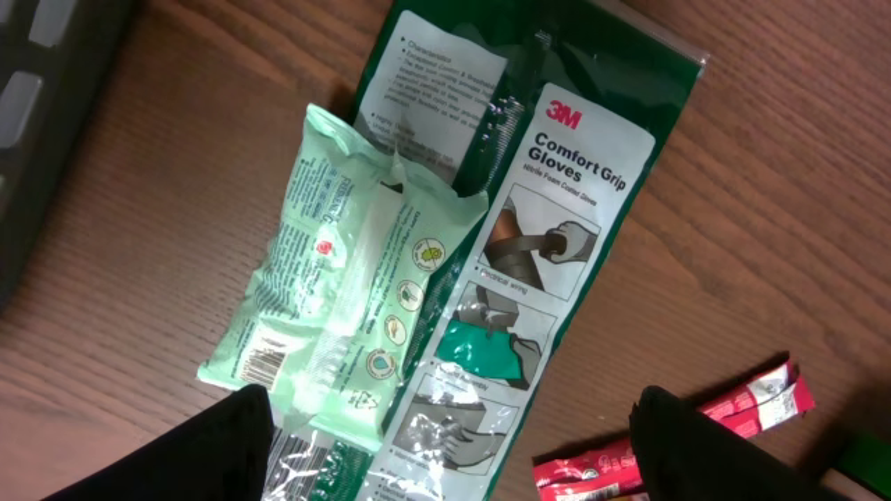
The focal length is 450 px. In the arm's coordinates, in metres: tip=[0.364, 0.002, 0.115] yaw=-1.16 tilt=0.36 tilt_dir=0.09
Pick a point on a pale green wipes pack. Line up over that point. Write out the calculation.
Pale green wipes pack: pixel (376, 224)
Where the gripper would land: (420, 310)
Offset right in the picture ≈ -0.018 m
Offset up in the picture ≈ 0.034 m
Picture right, in the arm's axes = (cos(yaw), sin(yaw)) = (cos(-1.16), sin(-1.16)) = (0.399, -0.917)
Picture up, in the arm's axes = (-sin(yaw), cos(yaw)) = (0.917, 0.399)
Move = offset right × picture right + offset up × picture up = -0.018 × (0.399, -0.917) + 0.034 × (0.917, 0.399) = (0.024, 0.030) m
Target = tip + move = (0.364, 0.002) + (0.024, 0.030) = (0.388, 0.032) m
Distance to move = √(0.024² + 0.030²) = 0.038 m
Lined up before moving (within 0.02 m)? 0.038 ≥ 0.02, so no
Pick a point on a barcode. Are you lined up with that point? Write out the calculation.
Barcode: pixel (265, 361)
Where the gripper would land: (420, 310)
Offset right in the picture ≈ -0.063 m
Offset up in the picture ≈ -0.023 m
Picture right, in the arm's axes = (cos(yaw), sin(yaw)) = (cos(-1.16), sin(-1.16)) = (0.399, -0.917)
Picture up, in the arm's axes = (-sin(yaw), cos(yaw)) = (0.917, 0.399)
Move = offset right × picture right + offset up × picture up = -0.063 × (0.399, -0.917) + (-0.023) × (0.917, 0.399) = (-0.046, 0.049) m
Target = tip + move = (0.364, 0.002) + (-0.046, 0.049) = (0.318, 0.051) m
Distance to move = √((-0.046)² + 0.049²) = 0.067 m
Lined up (within 0.02 m)? 0.067 ≥ 0.02, so no
